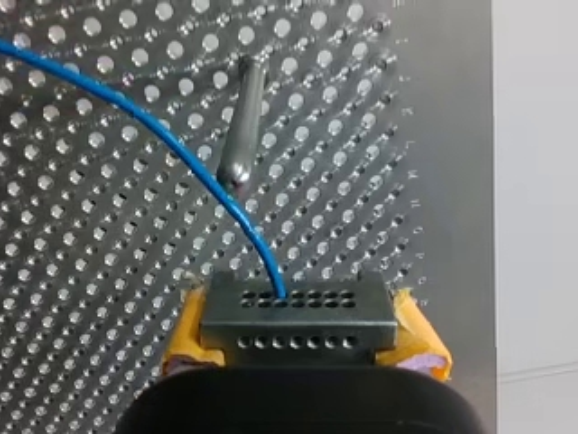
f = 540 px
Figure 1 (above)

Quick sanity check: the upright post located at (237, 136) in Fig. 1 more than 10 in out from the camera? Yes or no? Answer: No.
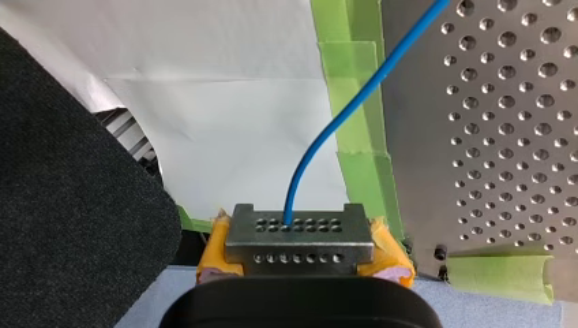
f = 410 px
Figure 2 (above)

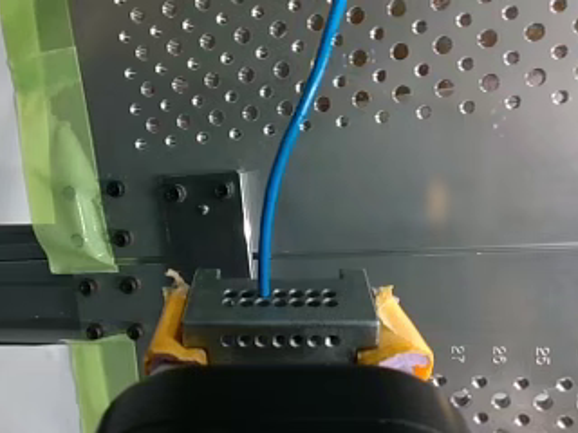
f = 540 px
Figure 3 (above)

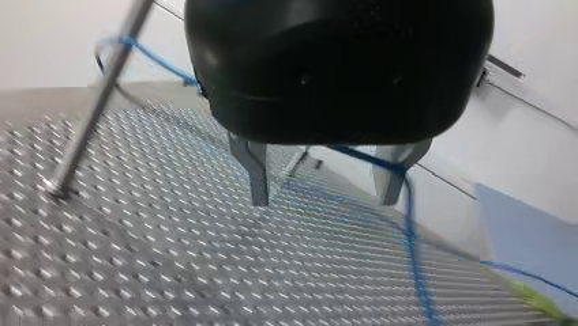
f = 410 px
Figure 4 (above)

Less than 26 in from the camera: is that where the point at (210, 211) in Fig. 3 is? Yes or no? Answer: Yes.
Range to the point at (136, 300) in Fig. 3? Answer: Roughly 13.2 in.
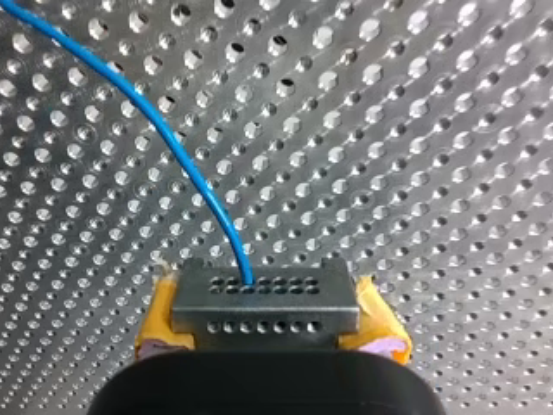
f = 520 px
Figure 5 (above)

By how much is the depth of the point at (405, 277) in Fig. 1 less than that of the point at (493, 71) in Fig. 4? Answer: 35.8 in.
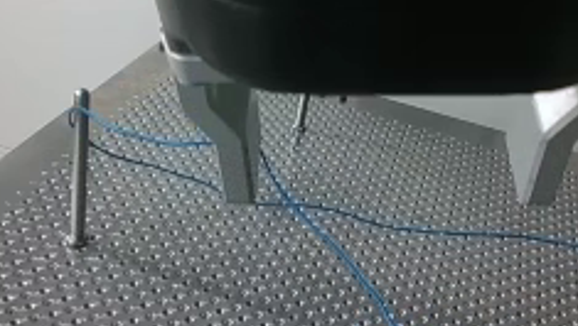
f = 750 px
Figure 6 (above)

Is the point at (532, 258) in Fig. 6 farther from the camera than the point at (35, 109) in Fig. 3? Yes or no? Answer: Yes.
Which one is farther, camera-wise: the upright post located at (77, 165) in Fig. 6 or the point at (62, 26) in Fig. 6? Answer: The point at (62, 26) in Fig. 6.
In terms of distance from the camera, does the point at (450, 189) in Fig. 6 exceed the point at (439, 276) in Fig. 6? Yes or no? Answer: Yes.
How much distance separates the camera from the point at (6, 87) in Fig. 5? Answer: Roughly 10.4 in.
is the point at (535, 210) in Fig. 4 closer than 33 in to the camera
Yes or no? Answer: No.
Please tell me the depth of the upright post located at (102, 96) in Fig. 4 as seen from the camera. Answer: Roughly 10.6 in.
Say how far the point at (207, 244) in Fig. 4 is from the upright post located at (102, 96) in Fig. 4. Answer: Roughly 5.5 in.
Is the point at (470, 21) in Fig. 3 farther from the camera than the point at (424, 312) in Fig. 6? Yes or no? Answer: No.
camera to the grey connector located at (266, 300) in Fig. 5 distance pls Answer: Roughly 4.8 in.
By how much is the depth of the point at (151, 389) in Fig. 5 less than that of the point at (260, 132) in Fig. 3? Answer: 8.3 in.
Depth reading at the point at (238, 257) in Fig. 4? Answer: Roughly 13.7 in.
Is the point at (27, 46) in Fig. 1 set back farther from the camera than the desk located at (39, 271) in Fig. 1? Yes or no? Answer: No.
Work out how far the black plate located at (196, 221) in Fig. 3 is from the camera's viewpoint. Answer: Roughly 12.2 in.
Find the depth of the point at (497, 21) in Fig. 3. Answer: Roughly 10.1 in.
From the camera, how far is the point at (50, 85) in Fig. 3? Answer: Roughly 12.8 in.
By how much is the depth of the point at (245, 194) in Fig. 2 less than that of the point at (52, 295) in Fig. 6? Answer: 7.7 in.
